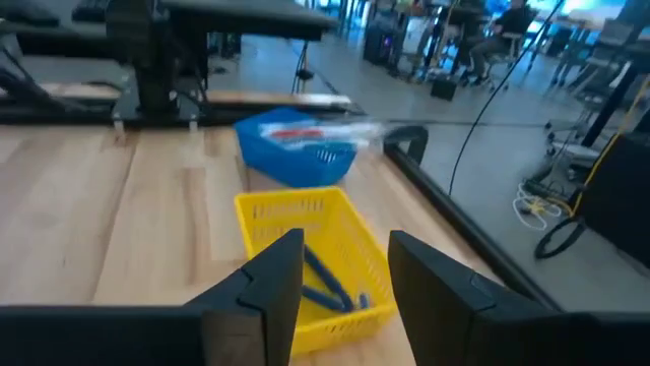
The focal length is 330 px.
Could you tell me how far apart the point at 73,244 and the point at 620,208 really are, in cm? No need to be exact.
Roughly 233 centimetres in a straight line.
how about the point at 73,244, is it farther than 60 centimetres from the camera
no
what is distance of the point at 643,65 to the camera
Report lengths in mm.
Approximately 2195 millimetres.
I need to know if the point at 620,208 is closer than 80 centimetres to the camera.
no
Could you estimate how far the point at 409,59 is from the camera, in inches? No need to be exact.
About 177 inches.
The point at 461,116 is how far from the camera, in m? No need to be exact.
Depth: 3.48 metres.
